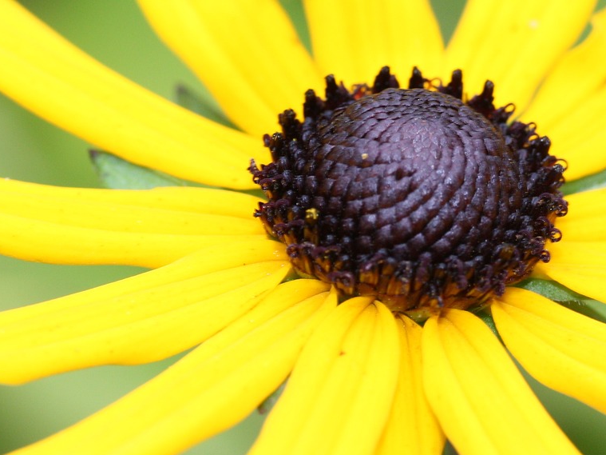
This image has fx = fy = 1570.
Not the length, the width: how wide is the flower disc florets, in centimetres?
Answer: 1.6 centimeters
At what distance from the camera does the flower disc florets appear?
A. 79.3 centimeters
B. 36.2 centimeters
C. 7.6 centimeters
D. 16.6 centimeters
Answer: C.
